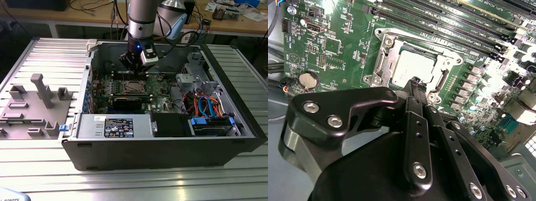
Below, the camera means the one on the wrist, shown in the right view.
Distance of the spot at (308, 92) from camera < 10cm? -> No
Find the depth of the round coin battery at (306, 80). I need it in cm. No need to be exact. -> About 19cm
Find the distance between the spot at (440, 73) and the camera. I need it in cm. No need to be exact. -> About 19cm
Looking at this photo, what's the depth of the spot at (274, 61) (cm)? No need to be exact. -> About 20cm
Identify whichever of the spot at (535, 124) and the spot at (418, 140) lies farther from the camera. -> The spot at (535, 124)
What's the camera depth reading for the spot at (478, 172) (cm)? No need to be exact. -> About 9cm
